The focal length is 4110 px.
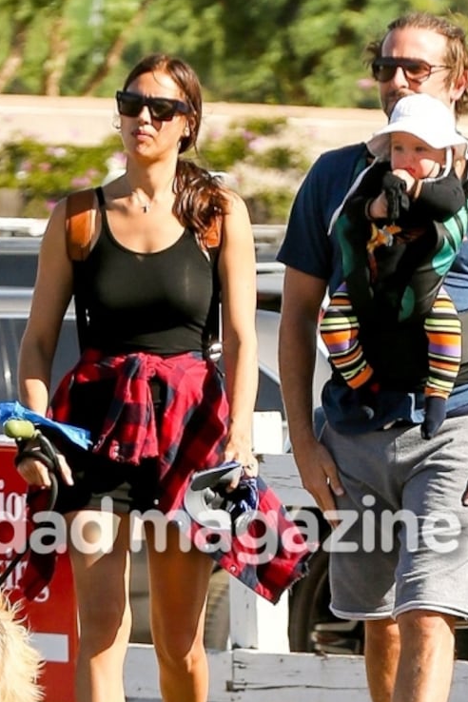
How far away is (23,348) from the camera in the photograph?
11136 millimetres

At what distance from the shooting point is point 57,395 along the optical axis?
36.3 feet

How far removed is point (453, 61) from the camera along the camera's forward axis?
34.3 feet

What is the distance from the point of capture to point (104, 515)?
10717mm

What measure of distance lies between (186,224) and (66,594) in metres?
4.89

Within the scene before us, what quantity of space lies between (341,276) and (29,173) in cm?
3973

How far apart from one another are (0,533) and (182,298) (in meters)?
4.87

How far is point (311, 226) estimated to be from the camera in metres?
10.7

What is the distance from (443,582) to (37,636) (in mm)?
5799

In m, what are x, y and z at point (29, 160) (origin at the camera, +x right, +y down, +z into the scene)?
(-2.56, -2.39, 51.40)

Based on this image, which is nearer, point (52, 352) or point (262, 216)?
point (52, 352)

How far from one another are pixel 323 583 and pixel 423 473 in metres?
6.72

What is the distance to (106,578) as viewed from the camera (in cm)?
1079

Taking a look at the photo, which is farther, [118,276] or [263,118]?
[263,118]

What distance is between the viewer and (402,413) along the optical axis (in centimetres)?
1028

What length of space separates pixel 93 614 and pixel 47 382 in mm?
725

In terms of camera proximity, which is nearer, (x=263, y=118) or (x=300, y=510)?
(x=300, y=510)

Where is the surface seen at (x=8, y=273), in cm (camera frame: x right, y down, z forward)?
(-144, -49, 2614)

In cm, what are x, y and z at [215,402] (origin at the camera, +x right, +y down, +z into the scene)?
(-5, 14, 1112)

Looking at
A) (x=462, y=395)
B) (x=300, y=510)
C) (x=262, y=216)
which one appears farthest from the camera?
(x=262, y=216)

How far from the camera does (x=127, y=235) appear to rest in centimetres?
1093

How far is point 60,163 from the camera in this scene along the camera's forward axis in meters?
49.7

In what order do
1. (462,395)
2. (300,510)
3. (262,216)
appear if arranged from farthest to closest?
(262,216) > (300,510) > (462,395)
